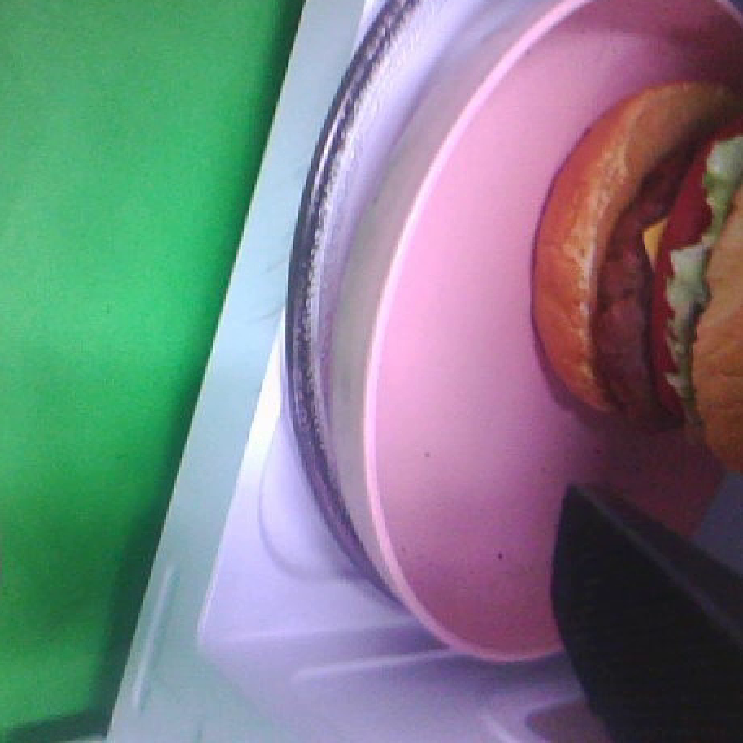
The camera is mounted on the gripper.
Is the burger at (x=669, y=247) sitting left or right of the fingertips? Right.
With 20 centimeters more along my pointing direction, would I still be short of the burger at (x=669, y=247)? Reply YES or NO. NO.
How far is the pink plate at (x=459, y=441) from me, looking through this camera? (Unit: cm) ~24.3 centimeters.
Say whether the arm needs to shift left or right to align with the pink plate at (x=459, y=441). Right.
